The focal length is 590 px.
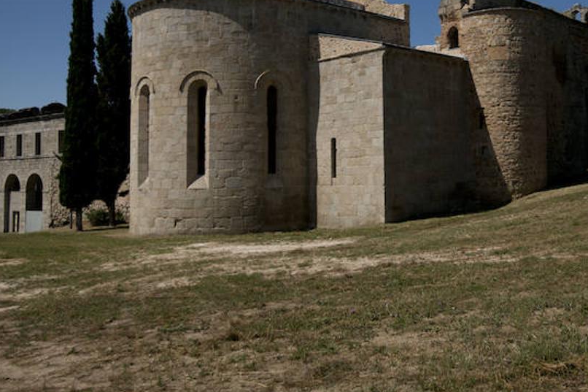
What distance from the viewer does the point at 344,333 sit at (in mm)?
6700

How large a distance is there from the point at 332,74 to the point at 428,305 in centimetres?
1248

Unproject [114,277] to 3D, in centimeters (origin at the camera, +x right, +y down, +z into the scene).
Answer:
(-339, 153, 1207)

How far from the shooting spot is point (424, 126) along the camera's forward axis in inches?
712

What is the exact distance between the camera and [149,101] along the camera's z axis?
66.1 feet

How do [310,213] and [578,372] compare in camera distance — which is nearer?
[578,372]

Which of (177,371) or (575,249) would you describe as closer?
(177,371)

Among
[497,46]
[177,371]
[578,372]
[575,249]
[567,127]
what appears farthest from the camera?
[567,127]

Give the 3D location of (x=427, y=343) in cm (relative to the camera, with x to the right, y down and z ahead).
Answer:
(138, 151, 604)

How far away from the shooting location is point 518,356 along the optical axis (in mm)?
5250

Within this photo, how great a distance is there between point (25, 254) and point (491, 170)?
13783mm

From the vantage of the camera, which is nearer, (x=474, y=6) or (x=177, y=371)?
(x=177, y=371)

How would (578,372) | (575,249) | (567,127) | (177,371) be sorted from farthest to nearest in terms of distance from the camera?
(567,127)
(575,249)
(177,371)
(578,372)

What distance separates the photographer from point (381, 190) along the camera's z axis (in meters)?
17.1

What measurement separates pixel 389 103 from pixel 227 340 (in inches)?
459

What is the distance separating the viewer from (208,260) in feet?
44.2

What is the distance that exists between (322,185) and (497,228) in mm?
7050

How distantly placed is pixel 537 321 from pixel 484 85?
45.6 ft

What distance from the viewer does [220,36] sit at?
18809mm

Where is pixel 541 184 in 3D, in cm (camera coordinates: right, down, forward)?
(829, -37, 1896)

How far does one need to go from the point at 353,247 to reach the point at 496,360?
8.02m

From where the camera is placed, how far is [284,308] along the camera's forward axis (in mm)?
8158

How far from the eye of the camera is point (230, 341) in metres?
6.91
